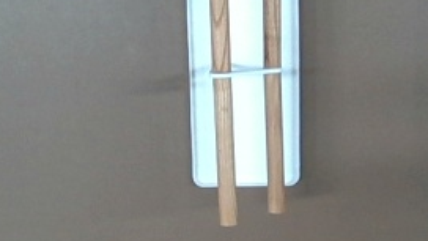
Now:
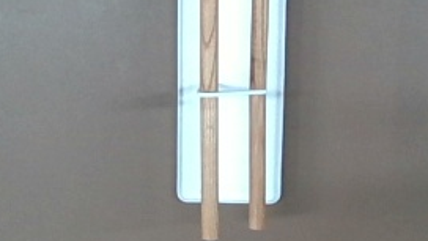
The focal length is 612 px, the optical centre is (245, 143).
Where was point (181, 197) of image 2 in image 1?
[197, 182]
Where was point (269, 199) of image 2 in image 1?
[288, 181]
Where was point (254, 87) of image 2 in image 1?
[268, 65]
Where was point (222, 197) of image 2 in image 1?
[239, 181]
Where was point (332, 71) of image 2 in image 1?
[349, 46]
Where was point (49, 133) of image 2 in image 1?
[60, 121]
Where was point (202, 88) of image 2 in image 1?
[214, 69]
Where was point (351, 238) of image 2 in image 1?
[374, 218]
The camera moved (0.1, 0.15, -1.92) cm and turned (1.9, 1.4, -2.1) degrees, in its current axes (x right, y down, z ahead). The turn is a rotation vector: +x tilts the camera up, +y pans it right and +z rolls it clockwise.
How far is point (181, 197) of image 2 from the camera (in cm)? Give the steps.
Match in image 1: (197, 182)
Lens distortion: small
With the camera's turn undone = (197, 182) rotated by (-1.9, -1.4, 2.1) degrees = (180, 200)
Disparity in y = 200 - 197 = 3 px, too small to triangulate
Depth ≈ 61.7 cm
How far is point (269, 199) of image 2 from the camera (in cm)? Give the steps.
Match in image 1: (288, 181)
Lens distortion: small
With the camera's turn undone = (288, 181) rotated by (-1.9, -1.4, 2.1) degrees = (271, 203)
Disparity in y = 203 - 199 = 4 px, too small to triangulate
Depth ≈ 62.5 cm
